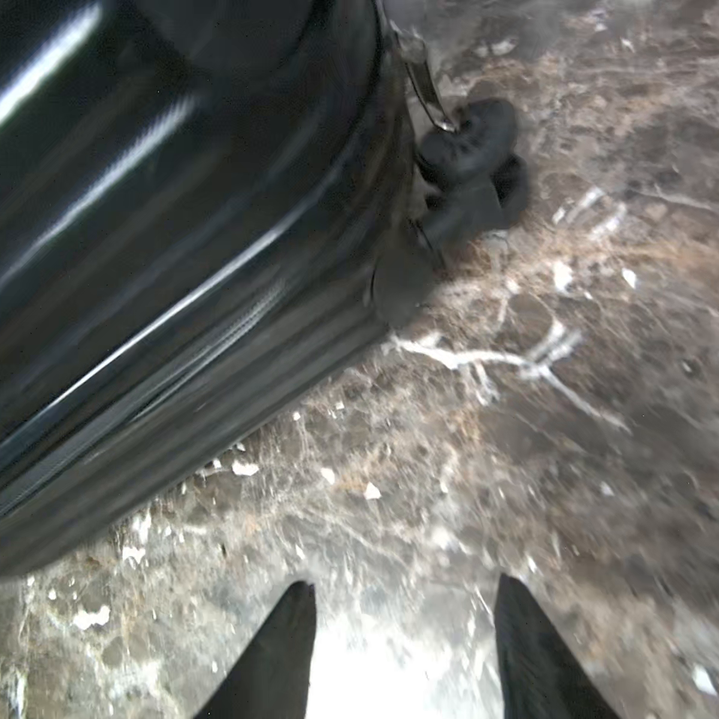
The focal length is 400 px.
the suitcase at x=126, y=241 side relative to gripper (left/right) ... left
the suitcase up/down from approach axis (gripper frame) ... up by 6.8 cm
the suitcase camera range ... 10.8 cm
